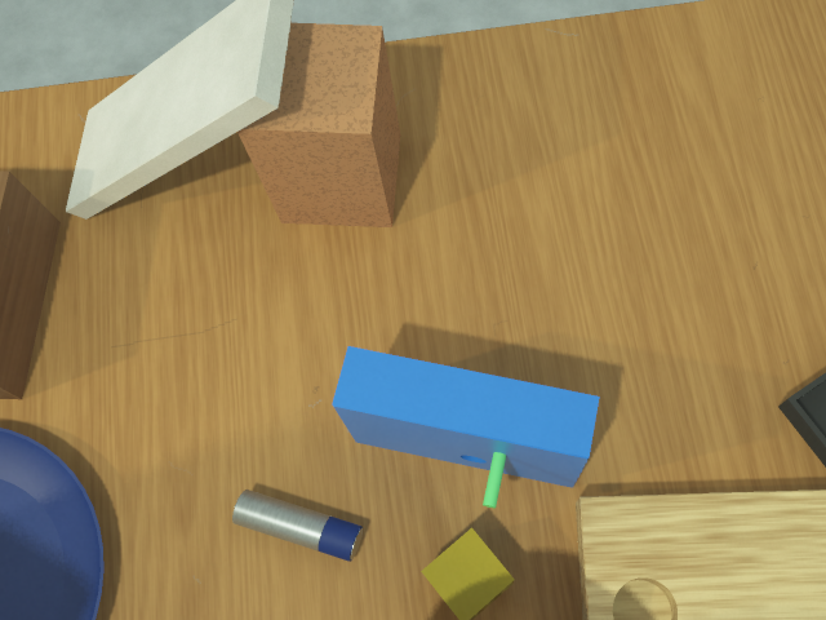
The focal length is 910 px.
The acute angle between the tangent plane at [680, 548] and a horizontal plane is 0°.
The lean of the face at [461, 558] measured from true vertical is 90°.
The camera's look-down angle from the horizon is 69°.
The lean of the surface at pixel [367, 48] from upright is 90°.
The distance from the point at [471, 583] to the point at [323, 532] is 6 cm.
